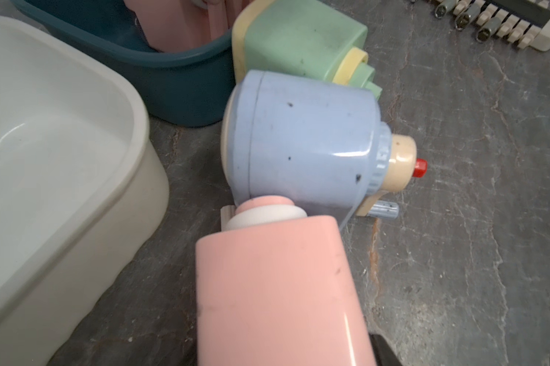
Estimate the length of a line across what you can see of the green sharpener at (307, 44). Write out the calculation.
Actual size ≈ 7.2 cm
Edges: (232, 36), (365, 51)
Apparent size = sqrt((365 - 232)^2 + (51 - 36)^2) = 134 px
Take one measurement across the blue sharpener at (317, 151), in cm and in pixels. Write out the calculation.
Actual size ≈ 8.3 cm
Edges: (221, 134), (414, 170)
Apparent size = sqrt((414 - 221)^2 + (170 - 134)^2) = 196 px
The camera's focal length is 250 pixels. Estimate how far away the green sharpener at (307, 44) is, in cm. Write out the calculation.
Depth = focal length * actual size / apparent size = 250 * 7.2 / 134 = 13.4 cm
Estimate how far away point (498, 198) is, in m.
0.188
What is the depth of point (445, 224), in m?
0.177
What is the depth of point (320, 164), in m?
0.094
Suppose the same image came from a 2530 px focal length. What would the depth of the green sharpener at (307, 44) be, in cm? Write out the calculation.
Depth = focal length * actual size / apparent size = 2530 * 7.2 / 134 = 135.9 cm
